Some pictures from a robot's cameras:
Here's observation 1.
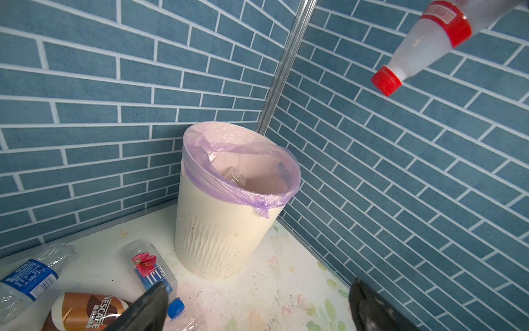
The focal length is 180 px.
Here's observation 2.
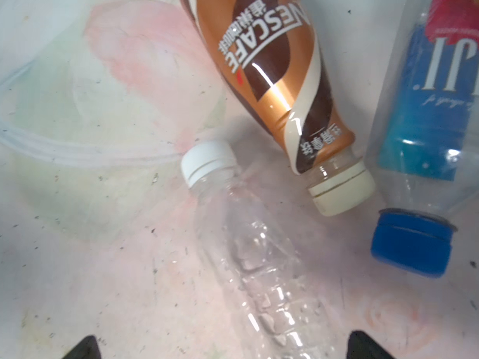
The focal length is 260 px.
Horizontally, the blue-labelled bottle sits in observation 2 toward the right.
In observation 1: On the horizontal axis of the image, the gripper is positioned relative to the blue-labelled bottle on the right.
